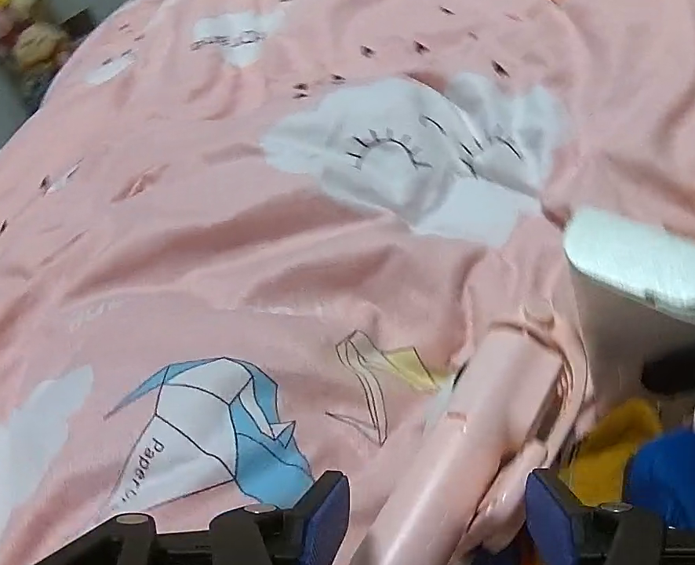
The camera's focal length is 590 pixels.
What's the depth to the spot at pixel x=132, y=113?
Around 63.2 cm
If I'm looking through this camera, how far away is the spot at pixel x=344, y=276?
Around 36.3 cm
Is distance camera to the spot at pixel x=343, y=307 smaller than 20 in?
Yes
